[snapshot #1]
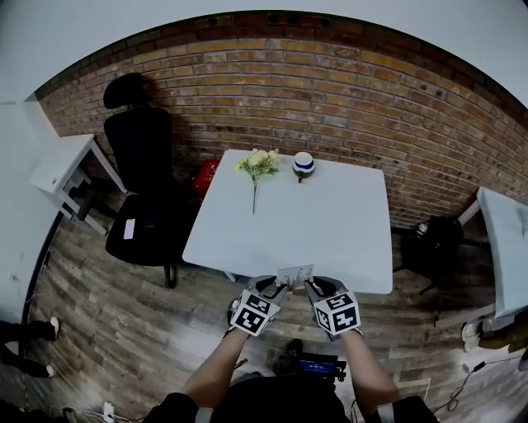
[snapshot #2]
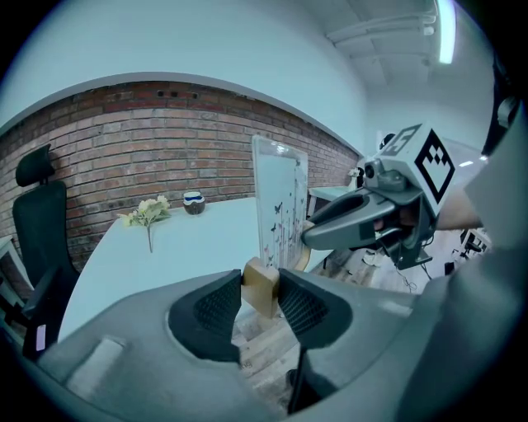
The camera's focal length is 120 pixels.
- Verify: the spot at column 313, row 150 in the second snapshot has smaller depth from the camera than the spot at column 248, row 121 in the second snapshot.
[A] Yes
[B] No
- B
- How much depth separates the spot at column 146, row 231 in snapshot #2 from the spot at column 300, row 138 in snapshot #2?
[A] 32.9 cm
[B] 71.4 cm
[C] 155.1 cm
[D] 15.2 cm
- B
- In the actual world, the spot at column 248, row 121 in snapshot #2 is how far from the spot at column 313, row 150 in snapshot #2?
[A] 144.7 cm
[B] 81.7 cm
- B
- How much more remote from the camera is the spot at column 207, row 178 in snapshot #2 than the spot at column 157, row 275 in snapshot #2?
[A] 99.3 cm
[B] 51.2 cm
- B
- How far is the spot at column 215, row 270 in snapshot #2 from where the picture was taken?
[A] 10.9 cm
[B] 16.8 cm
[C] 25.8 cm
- C
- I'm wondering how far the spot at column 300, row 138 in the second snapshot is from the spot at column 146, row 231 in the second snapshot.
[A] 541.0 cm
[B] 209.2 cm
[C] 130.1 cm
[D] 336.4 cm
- C
